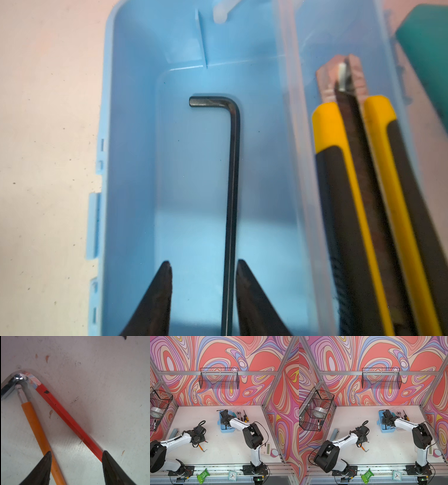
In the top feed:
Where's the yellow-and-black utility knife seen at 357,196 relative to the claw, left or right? Right
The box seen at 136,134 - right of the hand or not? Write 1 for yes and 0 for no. 0
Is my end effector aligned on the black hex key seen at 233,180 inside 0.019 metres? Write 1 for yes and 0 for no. 0
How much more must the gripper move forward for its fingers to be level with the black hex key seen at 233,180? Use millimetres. 77 millimetres
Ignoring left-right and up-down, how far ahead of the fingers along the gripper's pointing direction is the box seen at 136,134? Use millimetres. 74 millimetres
